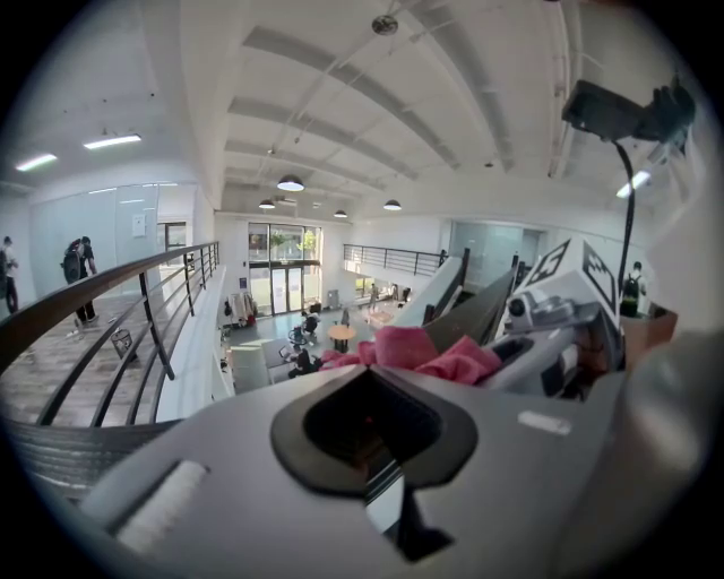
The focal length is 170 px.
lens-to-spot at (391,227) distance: 21.5 ft
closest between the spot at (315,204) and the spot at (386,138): the spot at (386,138)
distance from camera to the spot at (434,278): 11.8 ft
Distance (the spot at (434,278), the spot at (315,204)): 16.4 ft
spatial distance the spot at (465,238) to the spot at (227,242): 29.7 ft
